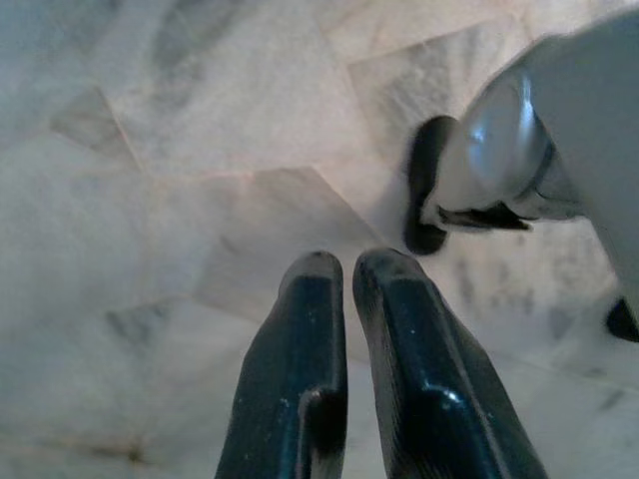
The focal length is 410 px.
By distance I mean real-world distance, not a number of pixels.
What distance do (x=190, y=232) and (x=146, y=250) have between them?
0.077 meters

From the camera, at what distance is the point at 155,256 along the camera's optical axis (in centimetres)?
62.6

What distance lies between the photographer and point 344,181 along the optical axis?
1.943 ft

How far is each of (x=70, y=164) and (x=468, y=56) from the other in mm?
599

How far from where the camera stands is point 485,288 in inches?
24.49

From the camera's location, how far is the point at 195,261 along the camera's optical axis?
24.57 inches

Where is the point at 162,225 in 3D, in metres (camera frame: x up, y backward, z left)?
(0.022, -0.616, 0.246)

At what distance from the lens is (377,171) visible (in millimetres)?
588

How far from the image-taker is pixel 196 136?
0.588m

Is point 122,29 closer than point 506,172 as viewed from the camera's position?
No

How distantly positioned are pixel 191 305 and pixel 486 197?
50.9 centimetres

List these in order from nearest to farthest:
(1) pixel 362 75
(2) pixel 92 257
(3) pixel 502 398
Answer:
(3) pixel 502 398
(1) pixel 362 75
(2) pixel 92 257

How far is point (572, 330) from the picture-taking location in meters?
0.635

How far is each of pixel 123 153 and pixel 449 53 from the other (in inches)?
19.25

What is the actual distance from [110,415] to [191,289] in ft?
1.101

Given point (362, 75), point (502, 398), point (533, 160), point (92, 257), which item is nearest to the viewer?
point (502, 398)

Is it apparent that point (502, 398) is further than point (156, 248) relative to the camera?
No

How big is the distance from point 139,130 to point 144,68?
0.087 meters

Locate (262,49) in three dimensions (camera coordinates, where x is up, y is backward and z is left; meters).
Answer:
(0.265, -0.563, 0.087)

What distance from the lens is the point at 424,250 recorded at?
0.601 meters

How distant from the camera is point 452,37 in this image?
553 mm

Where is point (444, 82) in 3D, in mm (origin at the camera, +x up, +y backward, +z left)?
(219, -564, -167)

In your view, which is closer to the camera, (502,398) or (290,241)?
(502,398)
